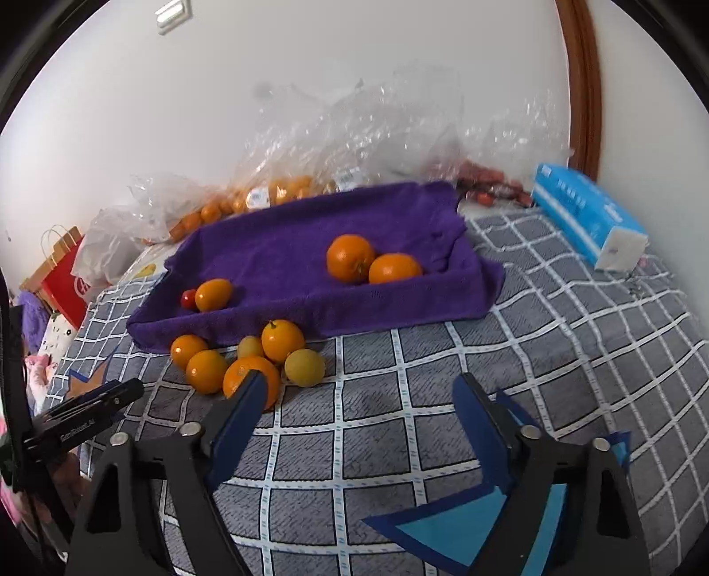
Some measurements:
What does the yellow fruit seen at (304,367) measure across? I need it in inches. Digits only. 1.1
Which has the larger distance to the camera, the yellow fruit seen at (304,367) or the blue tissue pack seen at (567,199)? blue tissue pack
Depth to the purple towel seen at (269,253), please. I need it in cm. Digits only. 31.3
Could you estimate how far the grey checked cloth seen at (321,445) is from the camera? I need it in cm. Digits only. 14.5
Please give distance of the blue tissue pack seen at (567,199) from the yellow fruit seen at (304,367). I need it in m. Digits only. 0.319
